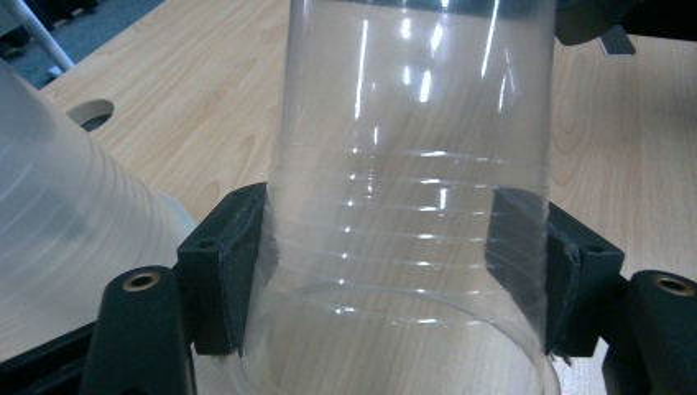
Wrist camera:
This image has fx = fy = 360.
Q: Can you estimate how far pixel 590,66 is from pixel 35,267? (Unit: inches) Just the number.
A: 14.7
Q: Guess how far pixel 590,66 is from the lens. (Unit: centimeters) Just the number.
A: 29.9
